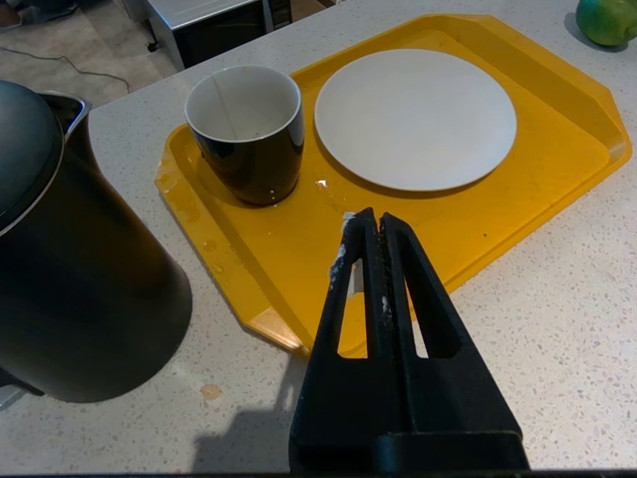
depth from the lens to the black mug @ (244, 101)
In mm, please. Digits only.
376
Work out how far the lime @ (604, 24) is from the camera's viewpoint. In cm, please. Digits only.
50
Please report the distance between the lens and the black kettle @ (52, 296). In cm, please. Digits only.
22
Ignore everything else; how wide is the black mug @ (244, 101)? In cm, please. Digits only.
8
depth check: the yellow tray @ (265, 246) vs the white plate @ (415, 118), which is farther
white plate
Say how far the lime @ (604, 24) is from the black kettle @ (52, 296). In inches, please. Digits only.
24
